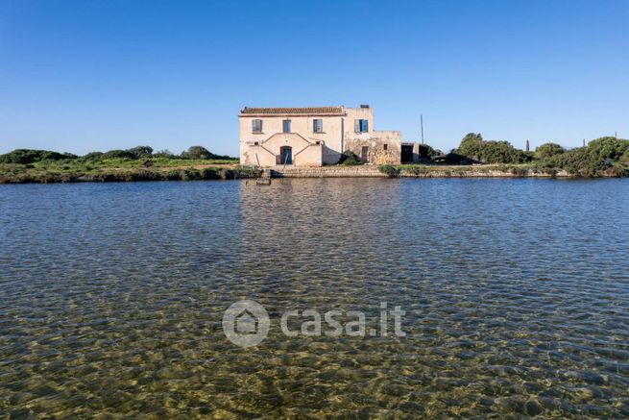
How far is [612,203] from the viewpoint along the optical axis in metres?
35.2

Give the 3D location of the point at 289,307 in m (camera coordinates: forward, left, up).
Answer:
(11.95, 0.68, -2.65)

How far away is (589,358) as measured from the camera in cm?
885

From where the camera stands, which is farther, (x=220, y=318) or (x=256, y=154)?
(x=256, y=154)

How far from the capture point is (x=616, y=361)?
8719mm

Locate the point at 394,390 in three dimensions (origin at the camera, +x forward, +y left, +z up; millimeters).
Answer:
(7895, -1439, -3259)

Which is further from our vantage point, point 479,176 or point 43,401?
point 479,176

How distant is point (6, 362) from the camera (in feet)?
29.1

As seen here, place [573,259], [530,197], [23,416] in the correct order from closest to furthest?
[23,416] < [573,259] < [530,197]

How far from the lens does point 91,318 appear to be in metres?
11.1

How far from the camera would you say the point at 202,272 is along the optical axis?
1535cm

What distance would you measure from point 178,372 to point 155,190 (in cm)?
4502

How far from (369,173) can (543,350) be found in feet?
187

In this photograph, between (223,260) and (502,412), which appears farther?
(223,260)

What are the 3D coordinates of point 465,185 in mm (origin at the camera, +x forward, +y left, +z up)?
(53594, -18475, 2942)

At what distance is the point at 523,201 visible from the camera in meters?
37.1

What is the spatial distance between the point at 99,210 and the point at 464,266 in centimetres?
2771

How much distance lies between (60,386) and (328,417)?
197 inches

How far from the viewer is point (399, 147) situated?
74.0 meters

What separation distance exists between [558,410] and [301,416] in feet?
13.9

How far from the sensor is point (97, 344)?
9.73 meters

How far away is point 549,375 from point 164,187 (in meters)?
51.9

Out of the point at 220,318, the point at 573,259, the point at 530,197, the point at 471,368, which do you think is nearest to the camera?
the point at 471,368
